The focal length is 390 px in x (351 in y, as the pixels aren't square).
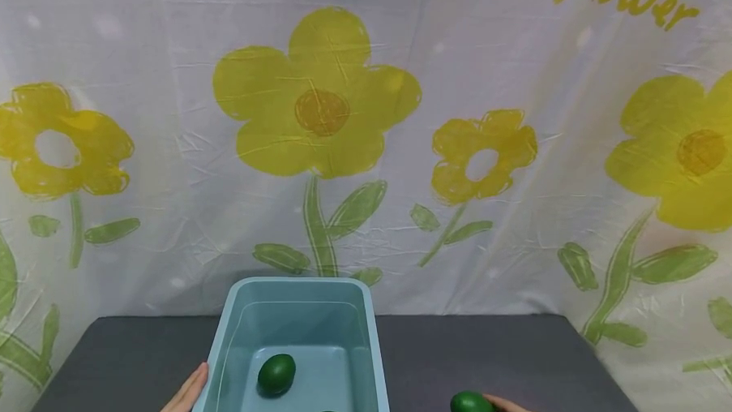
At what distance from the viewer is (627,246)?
0.687m

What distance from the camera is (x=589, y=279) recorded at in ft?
2.555

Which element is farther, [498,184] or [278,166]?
[498,184]

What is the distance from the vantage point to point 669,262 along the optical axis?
2.112 ft

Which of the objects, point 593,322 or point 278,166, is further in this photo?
point 593,322

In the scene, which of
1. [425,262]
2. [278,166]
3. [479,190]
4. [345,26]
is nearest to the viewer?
[345,26]

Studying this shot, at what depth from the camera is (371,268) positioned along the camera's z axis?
2.441ft

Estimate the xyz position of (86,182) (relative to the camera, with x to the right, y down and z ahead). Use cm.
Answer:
(-41.2, -3.8, 56.3)

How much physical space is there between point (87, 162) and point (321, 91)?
35.0 cm

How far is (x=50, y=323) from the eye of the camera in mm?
581

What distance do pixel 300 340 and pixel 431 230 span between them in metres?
0.334

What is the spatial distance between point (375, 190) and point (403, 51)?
0.232m

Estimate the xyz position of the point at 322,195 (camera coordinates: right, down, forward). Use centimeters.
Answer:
(-7.1, -1.9, 63.5)

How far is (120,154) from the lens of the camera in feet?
1.807

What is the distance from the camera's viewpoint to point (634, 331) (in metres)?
0.688

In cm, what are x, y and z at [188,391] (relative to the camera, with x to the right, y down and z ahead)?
(-21.0, 24.3, 43.3)

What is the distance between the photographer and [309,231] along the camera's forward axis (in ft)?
2.218

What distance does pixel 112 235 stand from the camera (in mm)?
629

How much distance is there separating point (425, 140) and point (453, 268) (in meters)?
0.308

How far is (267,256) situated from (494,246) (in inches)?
16.98

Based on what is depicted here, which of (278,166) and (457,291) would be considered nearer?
(278,166)

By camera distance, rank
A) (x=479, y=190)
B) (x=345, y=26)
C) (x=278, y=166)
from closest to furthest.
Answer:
(x=345, y=26), (x=278, y=166), (x=479, y=190)

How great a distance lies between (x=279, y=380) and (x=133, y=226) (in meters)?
0.371
